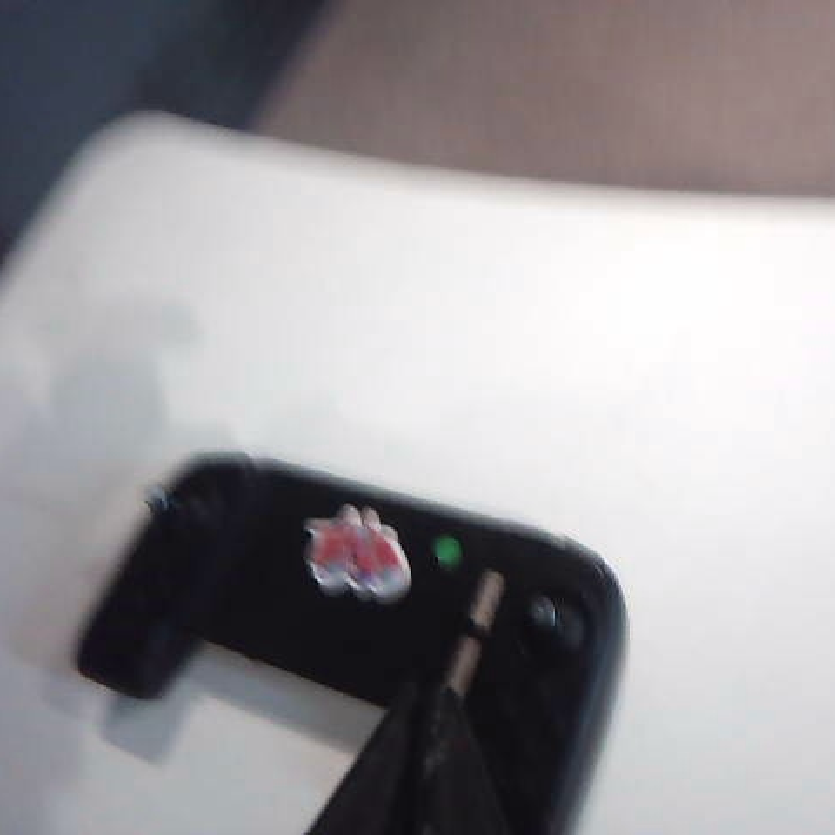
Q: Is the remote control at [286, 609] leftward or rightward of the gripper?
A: left
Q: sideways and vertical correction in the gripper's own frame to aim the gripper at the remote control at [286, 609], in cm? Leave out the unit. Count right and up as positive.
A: (-8.4, -15.5)
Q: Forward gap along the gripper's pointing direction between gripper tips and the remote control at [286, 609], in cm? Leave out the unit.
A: 17.0
